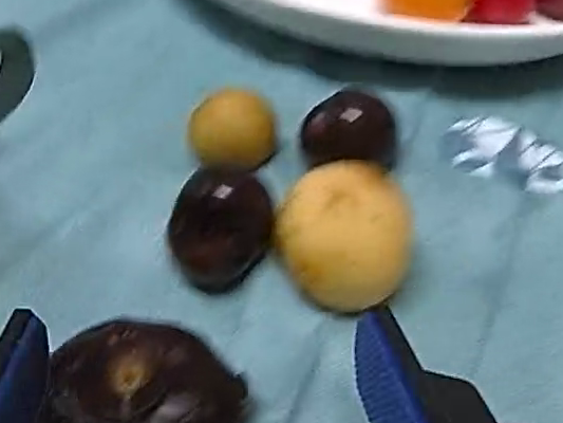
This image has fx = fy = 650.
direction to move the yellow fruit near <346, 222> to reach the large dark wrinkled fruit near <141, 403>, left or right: left
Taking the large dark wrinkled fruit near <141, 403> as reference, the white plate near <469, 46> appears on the right side in the photo.
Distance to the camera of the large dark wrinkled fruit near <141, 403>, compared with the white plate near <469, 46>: closer.
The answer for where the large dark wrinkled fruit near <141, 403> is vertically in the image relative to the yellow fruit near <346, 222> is down.
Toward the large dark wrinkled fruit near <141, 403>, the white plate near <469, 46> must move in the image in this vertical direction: down.
